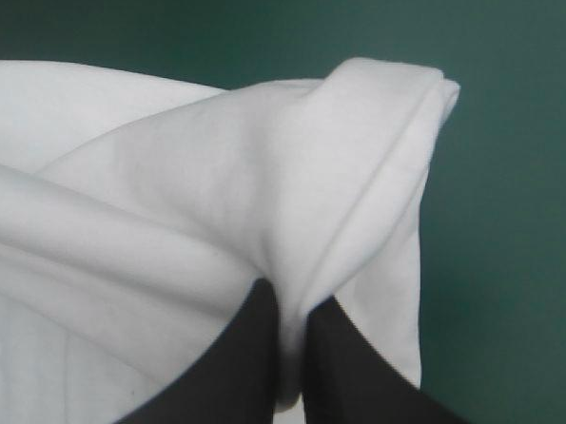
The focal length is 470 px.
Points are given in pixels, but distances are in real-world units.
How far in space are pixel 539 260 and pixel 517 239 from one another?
11 mm

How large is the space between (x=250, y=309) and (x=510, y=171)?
0.128 metres

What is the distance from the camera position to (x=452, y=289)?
183 millimetres

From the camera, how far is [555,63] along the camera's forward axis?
0.177 m

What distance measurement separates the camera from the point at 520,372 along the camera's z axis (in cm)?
17.9

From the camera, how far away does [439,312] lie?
0.184 metres

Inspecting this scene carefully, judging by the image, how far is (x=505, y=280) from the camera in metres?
0.180

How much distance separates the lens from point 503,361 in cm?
18.0

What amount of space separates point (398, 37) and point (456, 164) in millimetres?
57

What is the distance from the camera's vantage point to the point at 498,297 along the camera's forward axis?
0.180m

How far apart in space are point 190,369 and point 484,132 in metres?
0.150

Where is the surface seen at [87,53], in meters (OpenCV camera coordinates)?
(-0.090, -0.073, 0.215)

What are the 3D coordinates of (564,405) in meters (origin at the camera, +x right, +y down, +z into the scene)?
(0.103, 0.070, 0.176)

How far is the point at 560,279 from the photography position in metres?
0.176

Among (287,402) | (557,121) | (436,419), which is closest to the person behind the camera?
(436,419)

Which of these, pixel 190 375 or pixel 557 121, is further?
pixel 557 121

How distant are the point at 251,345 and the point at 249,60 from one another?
0.474 feet

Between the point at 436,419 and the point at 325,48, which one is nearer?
the point at 436,419

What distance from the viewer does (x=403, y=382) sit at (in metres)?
0.076

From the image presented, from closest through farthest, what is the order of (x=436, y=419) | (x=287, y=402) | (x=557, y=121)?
(x=436, y=419)
(x=287, y=402)
(x=557, y=121)

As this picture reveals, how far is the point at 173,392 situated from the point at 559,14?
0.623ft

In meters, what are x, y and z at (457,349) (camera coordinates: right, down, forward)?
(0.066, 0.052, 0.183)

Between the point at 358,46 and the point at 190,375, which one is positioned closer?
the point at 190,375
